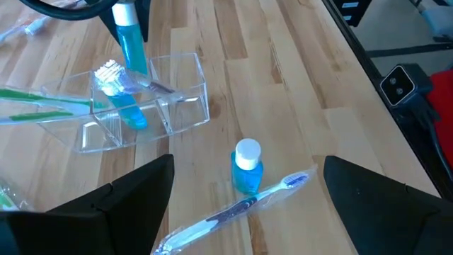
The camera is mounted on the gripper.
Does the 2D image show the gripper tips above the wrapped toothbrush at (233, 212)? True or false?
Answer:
True.
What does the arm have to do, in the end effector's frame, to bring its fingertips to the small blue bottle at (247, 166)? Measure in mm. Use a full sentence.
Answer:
Using the gripper's own axes, the move from the fingertips to the small blue bottle at (247, 166) is 7mm to the right, 50mm down and 92mm forward.
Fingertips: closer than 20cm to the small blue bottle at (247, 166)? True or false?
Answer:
true
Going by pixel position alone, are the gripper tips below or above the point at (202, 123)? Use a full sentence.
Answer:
In the photo, the gripper tips are below the point at (202, 123).
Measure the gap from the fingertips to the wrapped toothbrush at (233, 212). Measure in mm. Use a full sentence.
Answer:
The straight-line distance between the gripper tips and the wrapped toothbrush at (233, 212) is 171mm.
